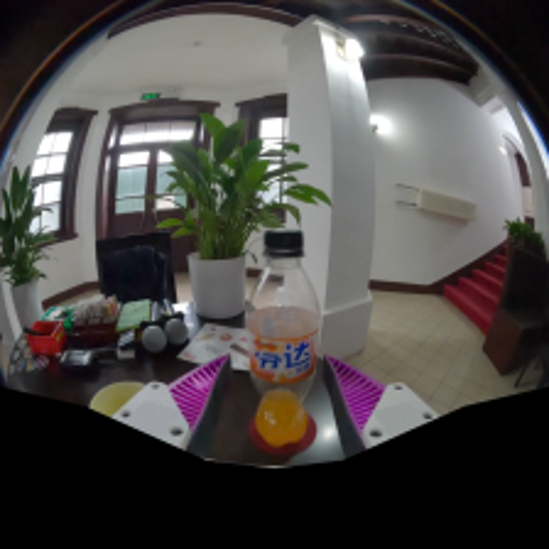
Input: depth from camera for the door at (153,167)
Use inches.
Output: 117.8 in
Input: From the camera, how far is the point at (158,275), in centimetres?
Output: 100.1 cm
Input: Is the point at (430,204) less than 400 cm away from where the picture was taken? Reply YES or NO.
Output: YES
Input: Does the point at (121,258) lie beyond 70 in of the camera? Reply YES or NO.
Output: NO
